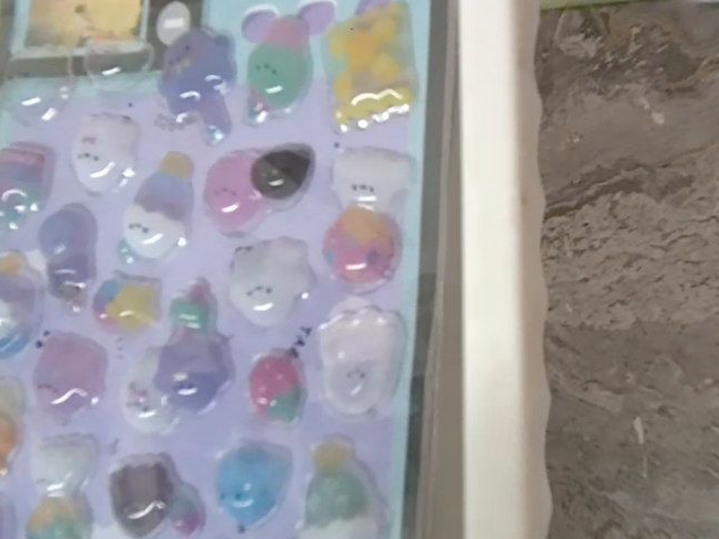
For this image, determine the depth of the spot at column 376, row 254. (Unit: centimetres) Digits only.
11.3
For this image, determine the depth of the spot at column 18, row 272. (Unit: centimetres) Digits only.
14.9
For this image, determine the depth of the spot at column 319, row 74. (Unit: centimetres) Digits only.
11.9
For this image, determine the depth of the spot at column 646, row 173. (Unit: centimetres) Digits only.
19.9
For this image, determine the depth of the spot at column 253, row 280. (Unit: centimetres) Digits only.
12.4
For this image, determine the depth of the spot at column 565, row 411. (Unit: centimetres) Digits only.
20.6
